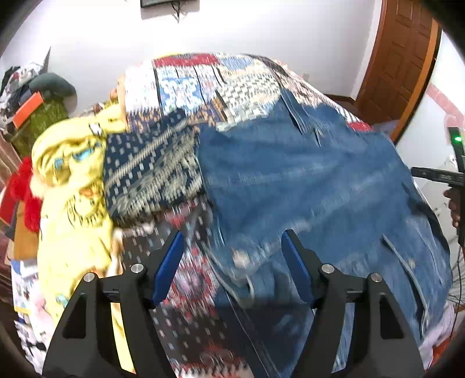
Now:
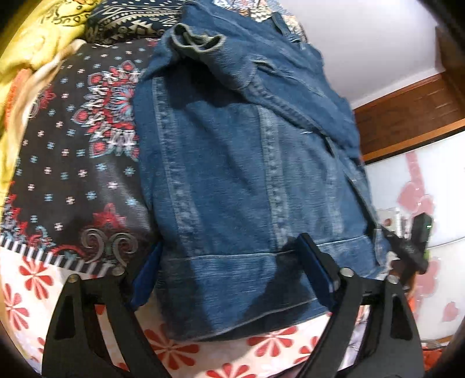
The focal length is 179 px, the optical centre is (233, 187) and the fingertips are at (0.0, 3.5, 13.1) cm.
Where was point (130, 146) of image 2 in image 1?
[206, 311]
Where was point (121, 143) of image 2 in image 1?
[200, 310]
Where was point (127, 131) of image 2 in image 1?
[199, 302]
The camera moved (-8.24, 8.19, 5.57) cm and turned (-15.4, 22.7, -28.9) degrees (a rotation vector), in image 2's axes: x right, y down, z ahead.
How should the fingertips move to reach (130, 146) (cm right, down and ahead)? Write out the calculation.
In image 1: (206, 311)
Lens distortion: too large to triangulate
Depth ≈ 11.5 cm
Right of the camera ≈ -7.6 cm
Down from the camera ≈ -3.0 cm
From the fingertips = (right, down, depth) - fingertips = (-7.6, -3.0, 11.5) - (0.0, 3.5, 13.1) = (-7.6, -6.5, -1.6) cm
Between the fingers? no
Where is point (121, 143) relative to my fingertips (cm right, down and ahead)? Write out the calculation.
In image 1: (200, 310)
Lens distortion: too large to triangulate
Depth ≈ 11.2 cm
Right of the camera ≈ -8.3 cm
Down from the camera ≈ -3.3 cm
From the fingertips = (right, down, depth) - fingertips = (-8.3, -3.3, 11.2) - (0.0, 3.5, 13.1) = (-8.3, -6.8, -1.9) cm
Between the fingers? no
